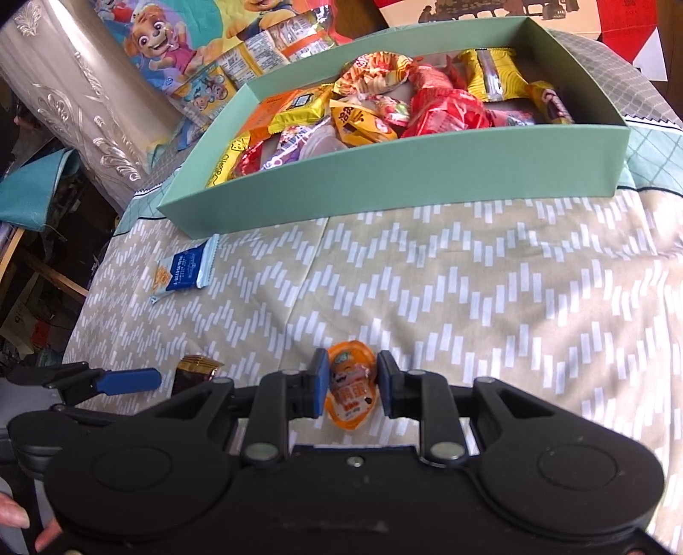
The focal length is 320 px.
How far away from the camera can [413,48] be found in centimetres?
29.4

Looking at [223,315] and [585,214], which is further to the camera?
[223,315]

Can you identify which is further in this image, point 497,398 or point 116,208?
point 116,208

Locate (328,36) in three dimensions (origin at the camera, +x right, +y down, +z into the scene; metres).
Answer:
(-0.035, -0.355, 0.359)

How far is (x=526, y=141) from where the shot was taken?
144 millimetres

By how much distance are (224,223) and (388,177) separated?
0.159m

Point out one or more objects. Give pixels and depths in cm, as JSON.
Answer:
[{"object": "orange jelly cup", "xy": [350, 395], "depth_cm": 13.2}, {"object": "green box", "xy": [384, 171], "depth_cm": 18.9}]

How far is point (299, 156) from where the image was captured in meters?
0.236

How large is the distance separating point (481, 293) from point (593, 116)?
6.16 inches

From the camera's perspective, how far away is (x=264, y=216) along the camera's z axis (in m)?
0.253

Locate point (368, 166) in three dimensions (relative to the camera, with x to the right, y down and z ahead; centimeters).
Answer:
(0.9, -7.1, 18.7)

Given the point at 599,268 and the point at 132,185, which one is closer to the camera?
the point at 599,268

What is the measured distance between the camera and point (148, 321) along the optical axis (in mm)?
275

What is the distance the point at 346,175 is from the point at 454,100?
10.0 centimetres

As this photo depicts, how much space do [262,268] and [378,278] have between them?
9.3cm

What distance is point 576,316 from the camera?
135 millimetres

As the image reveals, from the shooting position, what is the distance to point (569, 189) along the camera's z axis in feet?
0.539

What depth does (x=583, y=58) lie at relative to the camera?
227 mm
